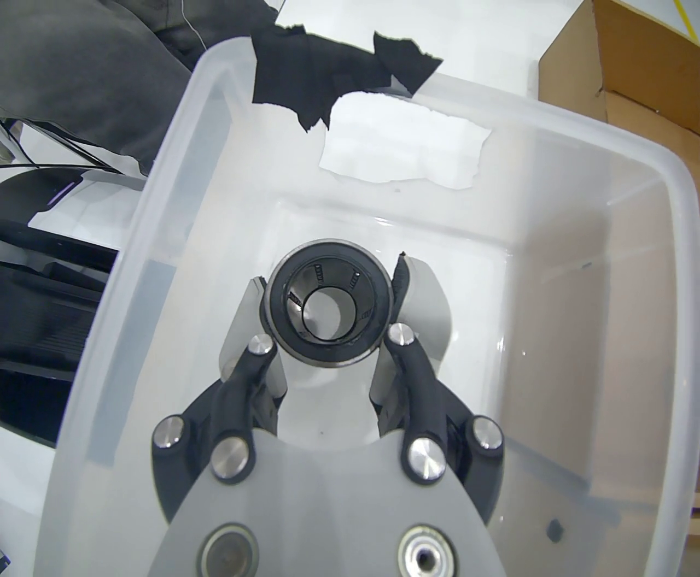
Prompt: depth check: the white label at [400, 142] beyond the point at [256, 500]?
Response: Yes

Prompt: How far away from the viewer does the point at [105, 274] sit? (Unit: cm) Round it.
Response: Estimated at 53 centimeters.

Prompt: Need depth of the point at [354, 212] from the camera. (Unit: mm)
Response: 184 millimeters.

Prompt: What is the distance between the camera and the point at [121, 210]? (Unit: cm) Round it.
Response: The point at [121, 210] sits about 42 centimeters away.

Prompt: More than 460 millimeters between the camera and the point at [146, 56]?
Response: No

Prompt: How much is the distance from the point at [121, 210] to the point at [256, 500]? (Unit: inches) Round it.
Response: Approximately 21 inches.

